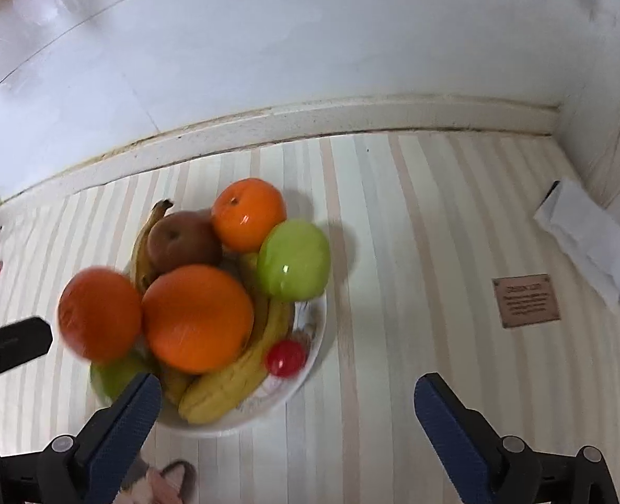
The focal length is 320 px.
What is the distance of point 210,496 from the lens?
0.671 ft

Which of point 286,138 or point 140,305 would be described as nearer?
point 140,305

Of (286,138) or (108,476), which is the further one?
(286,138)

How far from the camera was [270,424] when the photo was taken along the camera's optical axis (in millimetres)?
234

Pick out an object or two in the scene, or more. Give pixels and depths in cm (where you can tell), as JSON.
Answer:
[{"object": "folded white cloth", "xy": [589, 239]}, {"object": "small red fruit", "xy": [286, 357], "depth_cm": 22.2}, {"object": "brown label", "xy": [528, 300], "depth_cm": 25.9}, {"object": "white bowl", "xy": [316, 335], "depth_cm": 23.9}]

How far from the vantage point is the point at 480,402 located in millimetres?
223

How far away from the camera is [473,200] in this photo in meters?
0.318

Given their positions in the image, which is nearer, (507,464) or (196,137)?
(507,464)

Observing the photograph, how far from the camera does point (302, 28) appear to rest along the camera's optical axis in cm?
26.8

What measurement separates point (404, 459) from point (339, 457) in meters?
0.053

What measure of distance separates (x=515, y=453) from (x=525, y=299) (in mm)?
249

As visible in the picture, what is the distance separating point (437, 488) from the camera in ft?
0.630

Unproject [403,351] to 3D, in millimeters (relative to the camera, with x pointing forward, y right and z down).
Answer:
(253, 79, 81)

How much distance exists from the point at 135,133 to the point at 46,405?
359 millimetres

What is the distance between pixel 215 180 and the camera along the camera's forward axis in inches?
14.56

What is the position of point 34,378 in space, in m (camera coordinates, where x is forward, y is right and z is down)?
(0.268, -0.341, 0.148)

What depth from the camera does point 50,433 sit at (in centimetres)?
23.4

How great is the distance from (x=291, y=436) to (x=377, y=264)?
0.169 meters
